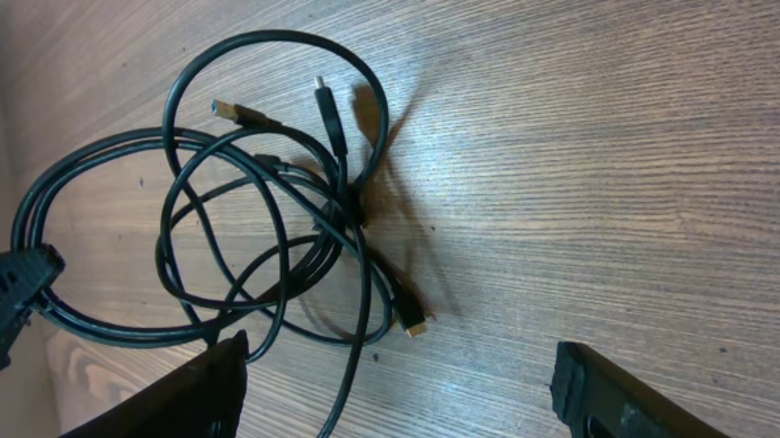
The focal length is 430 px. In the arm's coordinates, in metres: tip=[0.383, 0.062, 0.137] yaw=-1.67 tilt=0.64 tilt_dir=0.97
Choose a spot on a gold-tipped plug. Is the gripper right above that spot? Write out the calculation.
Gold-tipped plug: pixel (413, 324)
Where the gripper would land: (564, 242)
Error right in the picture: about -0.088 m
Error up in the picture: about -0.064 m
Picture right, in the arm's axes = (cos(yaw), sin(yaw)) = (cos(-1.67), sin(-1.67)) = (-0.099, -0.995)
Picture up, in the arm's axes = (-sin(yaw), cos(yaw)) = (0.995, -0.099)
Move = error right * picture right + error up * picture up = -0.088 * (-0.099, -0.995) + (-0.064) * (0.995, -0.099) = (-0.055, 0.094) m
New position = tip + move = (0.383, 0.062) + (-0.055, 0.094) = (0.328, 0.156) m
Distance to move = sqrt((-0.055)^2 + 0.094^2) = 0.109 m
Lined up (within 0.02 m)? 0.109 >= 0.02, so no
